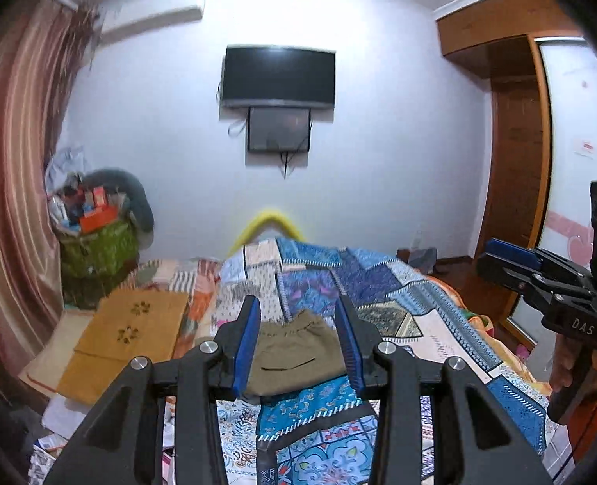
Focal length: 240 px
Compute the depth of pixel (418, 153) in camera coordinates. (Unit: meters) 1.657 meters
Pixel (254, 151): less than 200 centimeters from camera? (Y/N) Y
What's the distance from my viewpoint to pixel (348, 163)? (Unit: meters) 1.592 meters
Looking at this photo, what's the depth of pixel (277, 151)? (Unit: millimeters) 1428 millimeters
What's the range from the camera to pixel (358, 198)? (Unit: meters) 1.700 meters
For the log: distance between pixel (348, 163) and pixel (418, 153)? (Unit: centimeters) 63.1 centimeters
